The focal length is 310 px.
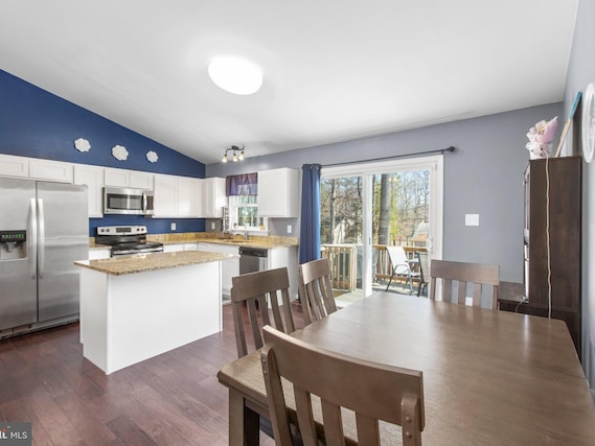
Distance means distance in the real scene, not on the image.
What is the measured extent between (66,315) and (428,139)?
15.4ft

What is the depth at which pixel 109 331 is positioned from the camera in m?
2.47

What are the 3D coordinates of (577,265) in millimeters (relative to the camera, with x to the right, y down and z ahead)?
(1605, 246, 1801)

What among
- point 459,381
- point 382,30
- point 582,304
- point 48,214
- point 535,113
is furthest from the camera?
point 48,214

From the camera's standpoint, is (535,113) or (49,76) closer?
(535,113)

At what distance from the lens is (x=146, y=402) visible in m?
2.11

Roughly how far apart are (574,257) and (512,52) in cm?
154

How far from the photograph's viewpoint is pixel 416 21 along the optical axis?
214cm

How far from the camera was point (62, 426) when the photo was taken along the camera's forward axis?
1858 millimetres

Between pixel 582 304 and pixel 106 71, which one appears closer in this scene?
pixel 582 304

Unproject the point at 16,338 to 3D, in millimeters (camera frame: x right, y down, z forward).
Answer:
(-2949, 1216, 3217)

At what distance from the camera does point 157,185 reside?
17.0 feet

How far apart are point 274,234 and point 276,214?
1.66 ft

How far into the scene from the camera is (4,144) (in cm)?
380

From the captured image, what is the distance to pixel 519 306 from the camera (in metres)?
2.00

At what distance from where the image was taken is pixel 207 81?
3303 millimetres

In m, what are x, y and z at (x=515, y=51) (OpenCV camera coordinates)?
(1.59, -1.26, 2.30)

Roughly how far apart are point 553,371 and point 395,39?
226 cm

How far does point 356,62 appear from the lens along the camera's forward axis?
2.63 metres

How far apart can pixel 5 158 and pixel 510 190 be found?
5633mm

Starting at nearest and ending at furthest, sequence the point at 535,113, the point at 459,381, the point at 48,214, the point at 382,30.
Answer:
the point at 459,381
the point at 382,30
the point at 535,113
the point at 48,214

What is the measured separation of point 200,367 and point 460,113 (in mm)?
3471

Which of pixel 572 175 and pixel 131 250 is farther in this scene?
pixel 131 250
